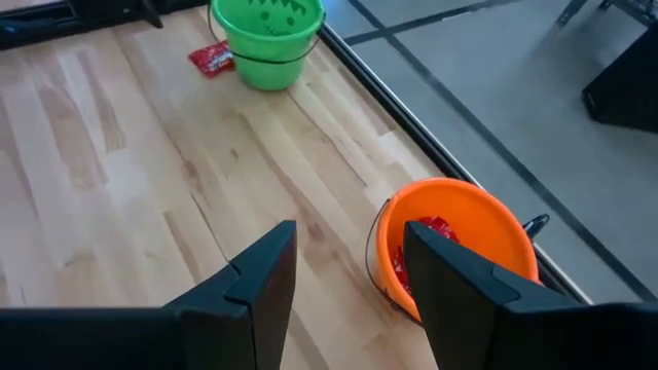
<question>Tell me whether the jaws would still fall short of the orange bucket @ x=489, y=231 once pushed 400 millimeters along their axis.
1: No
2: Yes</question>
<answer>1</answer>
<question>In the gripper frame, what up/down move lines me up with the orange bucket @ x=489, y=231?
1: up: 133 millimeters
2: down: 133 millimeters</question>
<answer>2</answer>
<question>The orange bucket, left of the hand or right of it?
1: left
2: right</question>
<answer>2</answer>
